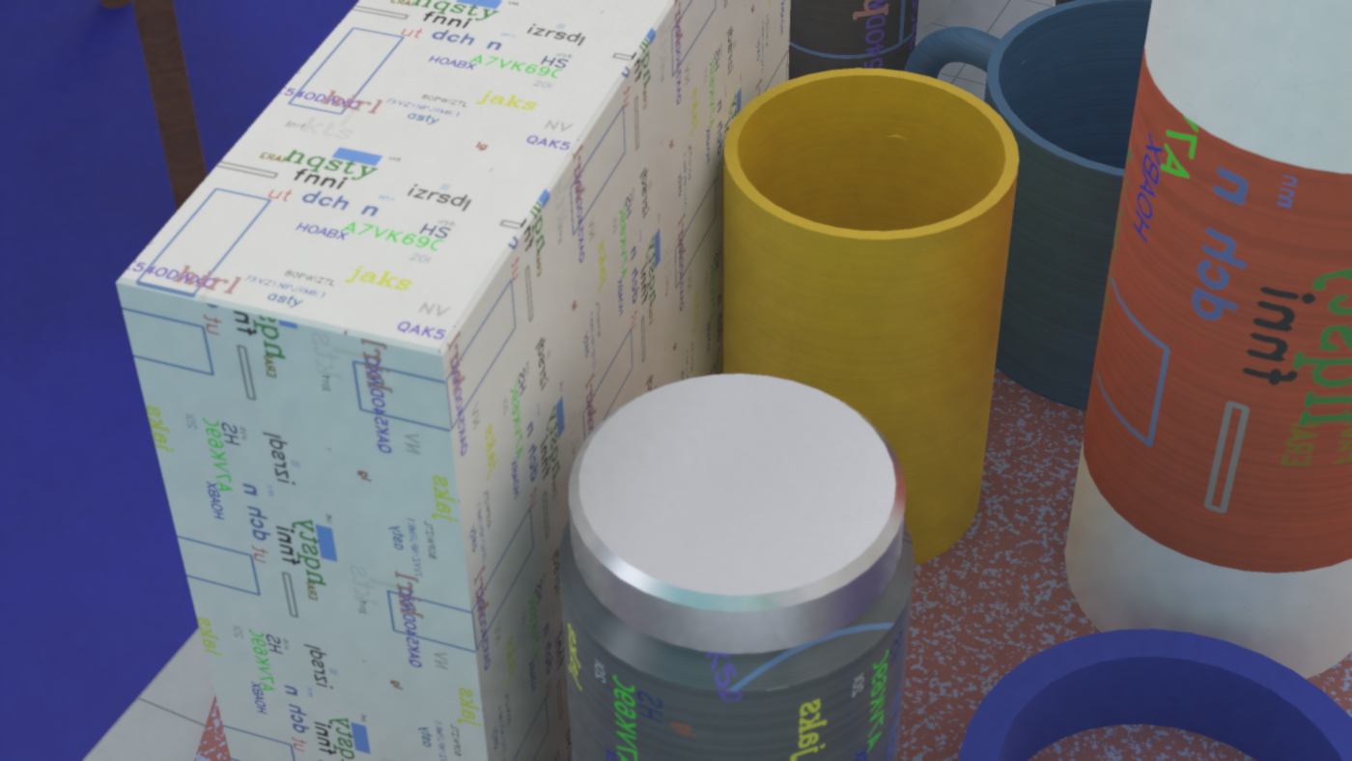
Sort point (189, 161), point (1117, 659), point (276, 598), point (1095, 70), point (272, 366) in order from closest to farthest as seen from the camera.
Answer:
point (272, 366) → point (276, 598) → point (1117, 659) → point (1095, 70) → point (189, 161)

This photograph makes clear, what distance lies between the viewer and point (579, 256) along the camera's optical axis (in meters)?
0.407

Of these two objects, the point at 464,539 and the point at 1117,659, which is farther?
the point at 1117,659

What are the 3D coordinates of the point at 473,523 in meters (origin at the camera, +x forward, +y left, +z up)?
(0.382, 0.037, -0.026)

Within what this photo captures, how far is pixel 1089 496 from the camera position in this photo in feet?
1.647

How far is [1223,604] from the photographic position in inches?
19.05

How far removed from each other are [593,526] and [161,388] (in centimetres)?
8.1

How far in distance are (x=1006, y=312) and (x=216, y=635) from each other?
24.6cm

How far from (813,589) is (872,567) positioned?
1.3cm

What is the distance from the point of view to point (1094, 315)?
0.553 meters

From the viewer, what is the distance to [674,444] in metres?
0.395

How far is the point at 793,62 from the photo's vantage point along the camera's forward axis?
0.641 meters

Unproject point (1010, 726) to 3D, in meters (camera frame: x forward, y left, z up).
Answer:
(0.464, -0.073, -0.076)

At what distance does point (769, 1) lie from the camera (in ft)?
1.652

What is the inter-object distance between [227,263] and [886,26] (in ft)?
1.010

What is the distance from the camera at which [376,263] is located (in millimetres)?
367

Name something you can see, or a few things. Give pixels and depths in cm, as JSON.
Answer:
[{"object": "jar", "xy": [736, 578], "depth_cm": 36.9}]
